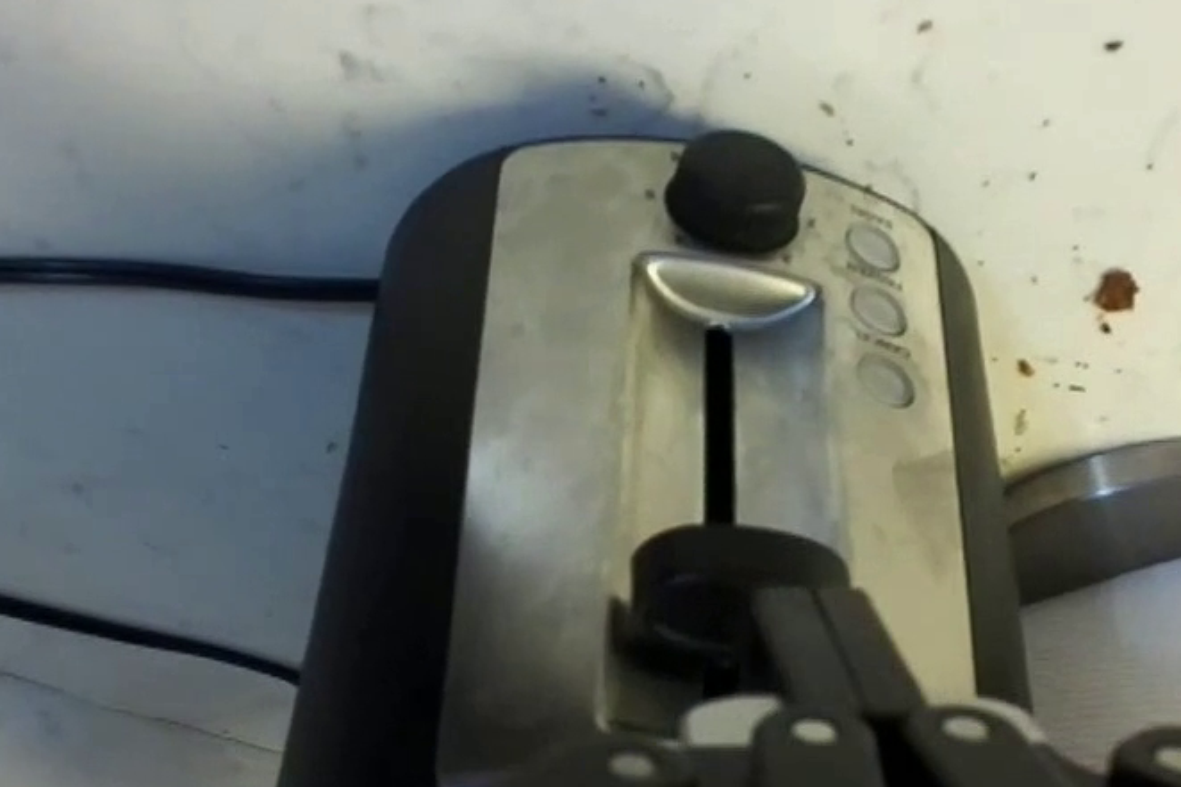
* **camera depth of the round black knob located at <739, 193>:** 257 mm
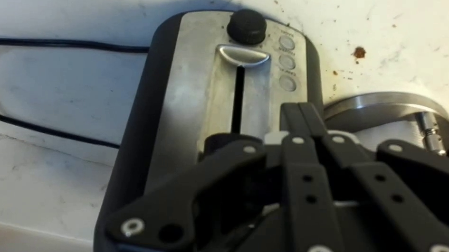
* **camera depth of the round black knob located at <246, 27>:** 238 mm
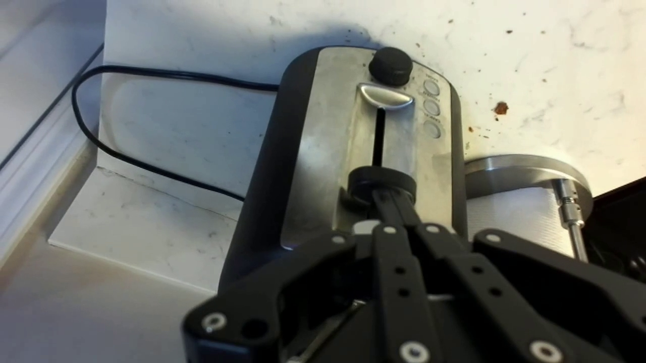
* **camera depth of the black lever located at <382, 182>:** 176 mm
